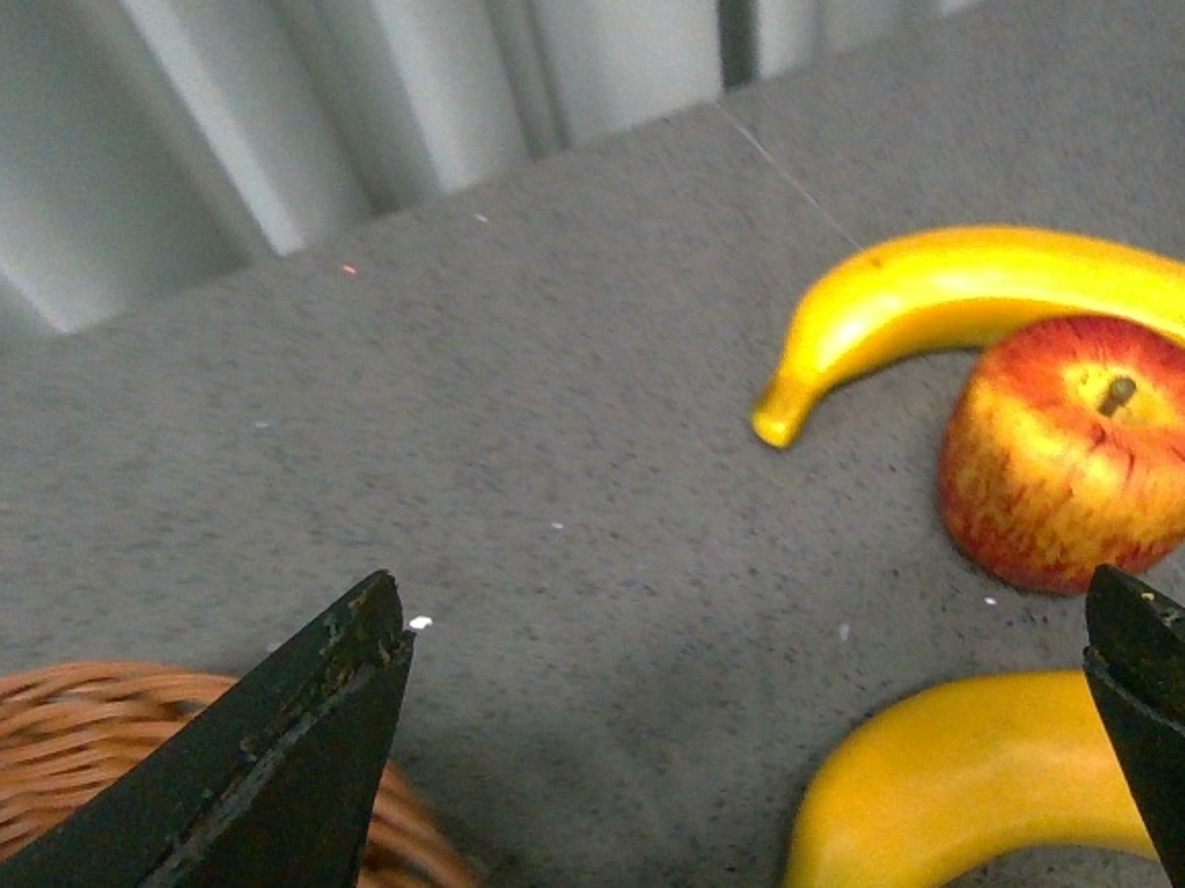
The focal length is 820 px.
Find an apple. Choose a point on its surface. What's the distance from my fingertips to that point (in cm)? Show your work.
Where the fingertips would meet: pixel (726, 581), depth ≈ 10.2 cm
Apple: pixel (1093, 438), depth ≈ 19.5 cm
Forward = object depth - fingertip depth = 19.5 - 10.2 = 9.3 cm
Right of the fingertips ≈ 9.7 cm
Down from the fingertips ≈ -1.4 cm
Straight-line distance = √(forward² + right² + down²) = √(9.3² + 9.7² + (-1.4)²) = 13.5 cm
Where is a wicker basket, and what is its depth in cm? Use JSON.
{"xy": [78, 723], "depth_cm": 17.3}
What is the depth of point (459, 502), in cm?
27.9
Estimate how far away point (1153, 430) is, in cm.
19.9
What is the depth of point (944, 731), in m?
0.184
